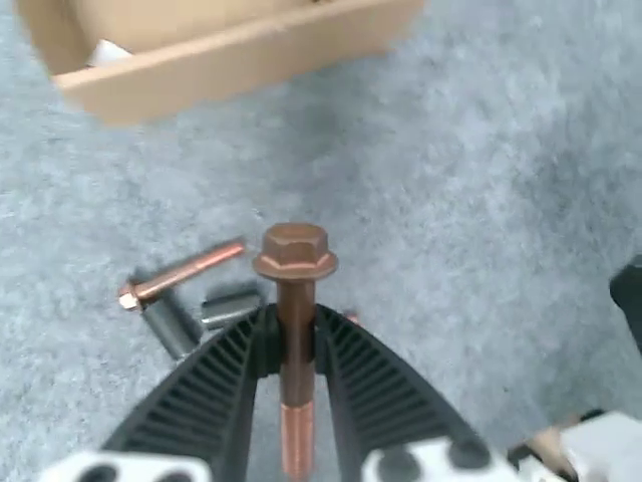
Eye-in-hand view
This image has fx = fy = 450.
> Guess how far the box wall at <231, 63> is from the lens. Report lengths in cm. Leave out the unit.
23.5
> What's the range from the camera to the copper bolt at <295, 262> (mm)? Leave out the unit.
107
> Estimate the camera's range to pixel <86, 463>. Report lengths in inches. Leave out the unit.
2.9
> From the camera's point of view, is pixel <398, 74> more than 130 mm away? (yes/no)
Yes.
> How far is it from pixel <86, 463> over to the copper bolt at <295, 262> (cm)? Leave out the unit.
5.6
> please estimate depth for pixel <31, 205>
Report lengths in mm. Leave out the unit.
268
